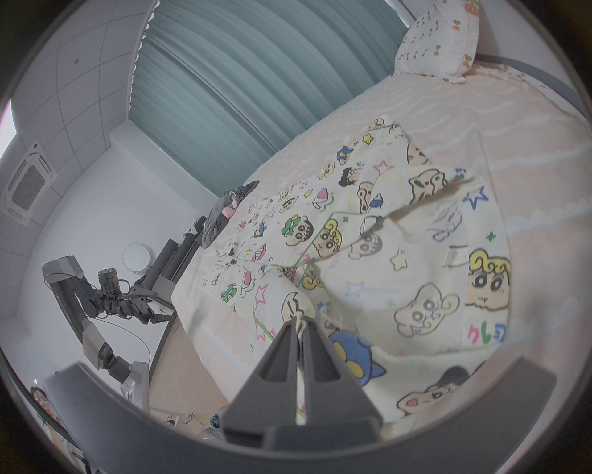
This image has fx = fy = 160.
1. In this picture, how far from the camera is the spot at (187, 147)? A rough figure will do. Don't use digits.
one hundred eighty-six centimetres
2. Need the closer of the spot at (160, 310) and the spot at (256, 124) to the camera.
the spot at (256, 124)
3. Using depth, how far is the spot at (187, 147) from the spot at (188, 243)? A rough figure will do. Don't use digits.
one hundred forty-eight centimetres
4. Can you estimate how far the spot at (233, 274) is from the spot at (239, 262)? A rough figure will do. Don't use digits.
three centimetres
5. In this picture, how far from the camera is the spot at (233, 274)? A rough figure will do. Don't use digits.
thirty-four centimetres
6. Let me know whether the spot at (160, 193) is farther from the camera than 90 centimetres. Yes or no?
yes
